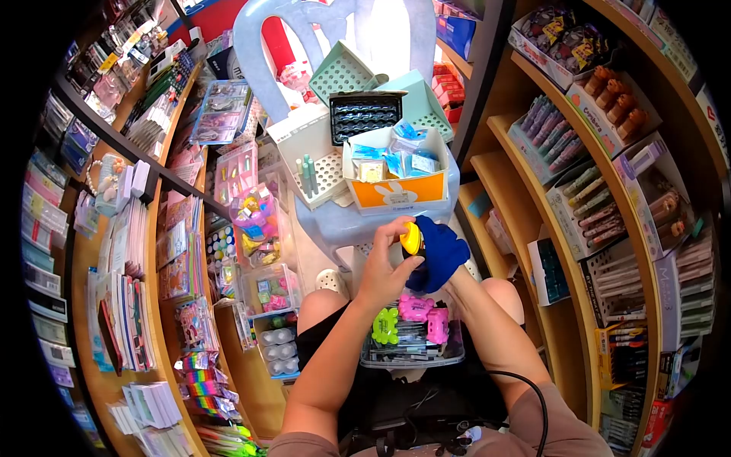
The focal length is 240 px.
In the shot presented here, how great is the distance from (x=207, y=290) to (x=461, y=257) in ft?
2.206

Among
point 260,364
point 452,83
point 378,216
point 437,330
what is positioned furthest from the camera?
point 260,364

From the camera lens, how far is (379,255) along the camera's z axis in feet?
1.023

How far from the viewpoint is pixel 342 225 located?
475 millimetres

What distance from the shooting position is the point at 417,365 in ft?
1.181

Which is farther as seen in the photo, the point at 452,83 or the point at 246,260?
the point at 246,260

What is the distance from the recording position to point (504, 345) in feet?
0.892

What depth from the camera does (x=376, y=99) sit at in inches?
17.04

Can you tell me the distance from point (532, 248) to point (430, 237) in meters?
0.380

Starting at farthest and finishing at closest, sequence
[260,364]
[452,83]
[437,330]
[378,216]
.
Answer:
[260,364], [452,83], [378,216], [437,330]

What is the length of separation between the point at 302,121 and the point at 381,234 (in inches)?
11.50

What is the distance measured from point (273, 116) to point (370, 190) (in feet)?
1.042

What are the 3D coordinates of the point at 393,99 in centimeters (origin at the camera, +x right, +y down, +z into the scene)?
(2.9, -27.2, 43.9)

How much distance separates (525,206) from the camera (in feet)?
2.003

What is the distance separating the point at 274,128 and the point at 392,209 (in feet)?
0.942

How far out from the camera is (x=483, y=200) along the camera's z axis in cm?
82.5

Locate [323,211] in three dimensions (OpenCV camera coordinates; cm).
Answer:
(-11.9, -3.6, 48.5)

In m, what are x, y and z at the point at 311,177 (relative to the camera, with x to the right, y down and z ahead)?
(-0.126, -0.097, 0.416)

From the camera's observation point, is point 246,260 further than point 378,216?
Yes

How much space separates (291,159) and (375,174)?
0.586 ft

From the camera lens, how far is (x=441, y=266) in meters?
0.321

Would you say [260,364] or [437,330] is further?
[260,364]

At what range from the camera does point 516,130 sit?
42.8cm
